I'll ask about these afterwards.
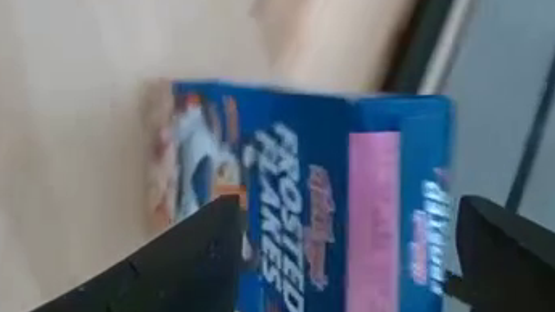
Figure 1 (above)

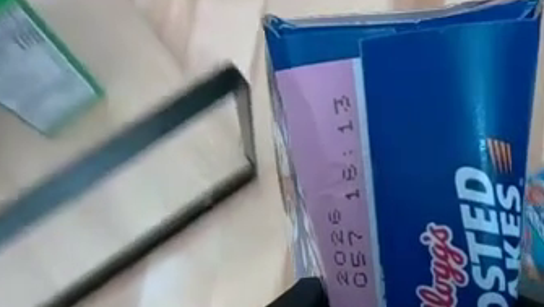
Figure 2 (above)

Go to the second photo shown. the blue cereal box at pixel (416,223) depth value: 79 millimeters
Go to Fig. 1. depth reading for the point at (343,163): 113 millimeters
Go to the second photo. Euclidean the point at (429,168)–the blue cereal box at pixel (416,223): 9 millimeters
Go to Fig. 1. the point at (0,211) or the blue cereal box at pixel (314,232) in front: the blue cereal box at pixel (314,232)
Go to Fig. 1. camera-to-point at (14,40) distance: 185 millimeters
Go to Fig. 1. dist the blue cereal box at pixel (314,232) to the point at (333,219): 8 millimeters
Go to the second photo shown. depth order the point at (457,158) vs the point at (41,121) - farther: the point at (41,121)
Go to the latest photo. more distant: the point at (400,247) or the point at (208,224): the point at (208,224)
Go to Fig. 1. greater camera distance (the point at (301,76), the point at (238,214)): the point at (301,76)
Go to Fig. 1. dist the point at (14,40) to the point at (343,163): 136 millimeters
